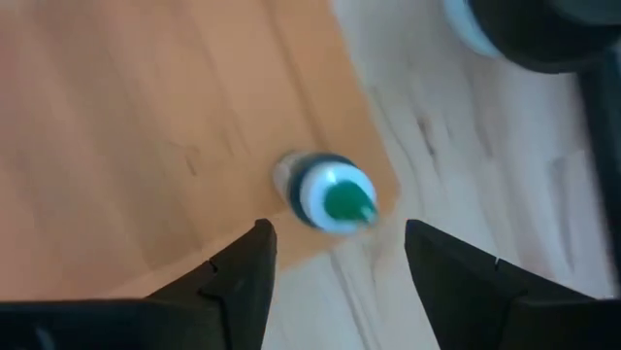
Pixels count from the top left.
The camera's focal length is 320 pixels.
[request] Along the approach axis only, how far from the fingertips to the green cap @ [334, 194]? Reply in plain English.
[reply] To be level with the green cap @ [334, 194], the gripper must still advance 1.1cm.
